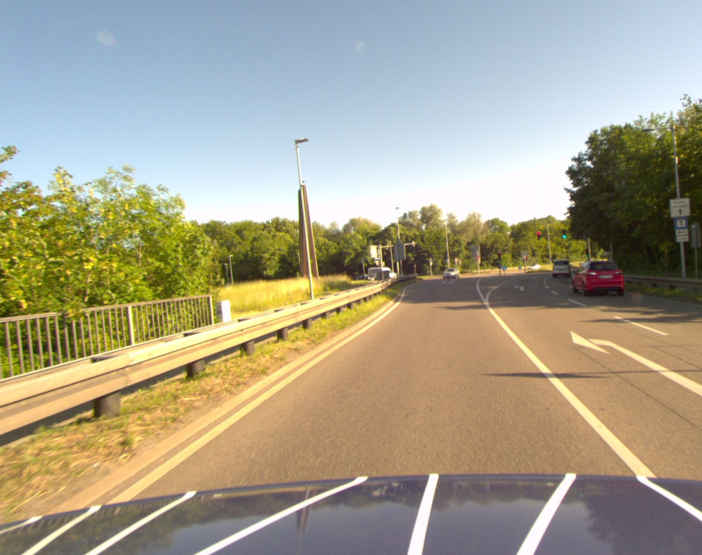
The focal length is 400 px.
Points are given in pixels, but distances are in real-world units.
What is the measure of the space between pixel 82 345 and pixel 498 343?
8005 mm

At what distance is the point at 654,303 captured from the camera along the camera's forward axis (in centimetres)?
1353

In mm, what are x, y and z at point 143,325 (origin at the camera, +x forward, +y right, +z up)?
(9032, -3903, -945)

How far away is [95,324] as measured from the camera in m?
8.32

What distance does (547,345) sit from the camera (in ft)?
25.5

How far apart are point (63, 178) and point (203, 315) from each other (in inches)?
179

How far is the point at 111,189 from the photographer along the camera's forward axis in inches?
383

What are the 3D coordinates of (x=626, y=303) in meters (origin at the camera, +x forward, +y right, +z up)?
(14.22, 11.00, -1.06)

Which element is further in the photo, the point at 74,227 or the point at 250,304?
the point at 250,304

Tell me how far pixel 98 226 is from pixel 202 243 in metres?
2.01

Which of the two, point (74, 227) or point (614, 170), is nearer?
point (74, 227)

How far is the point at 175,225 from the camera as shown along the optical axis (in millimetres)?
9675

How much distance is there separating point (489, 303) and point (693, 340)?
10290 millimetres

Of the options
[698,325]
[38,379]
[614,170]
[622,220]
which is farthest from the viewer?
[614,170]

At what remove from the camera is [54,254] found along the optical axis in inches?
362

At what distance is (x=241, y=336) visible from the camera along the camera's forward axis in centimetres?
616

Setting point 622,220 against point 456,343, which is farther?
point 622,220

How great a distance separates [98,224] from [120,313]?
1701 mm

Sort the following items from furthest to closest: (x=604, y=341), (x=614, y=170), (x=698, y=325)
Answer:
(x=614, y=170) → (x=698, y=325) → (x=604, y=341)

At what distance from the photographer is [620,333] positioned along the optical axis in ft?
27.5

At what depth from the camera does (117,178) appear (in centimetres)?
947

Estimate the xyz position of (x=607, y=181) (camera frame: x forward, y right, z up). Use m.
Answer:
(29.83, 21.38, 7.99)

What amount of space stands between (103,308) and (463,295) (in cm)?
1713
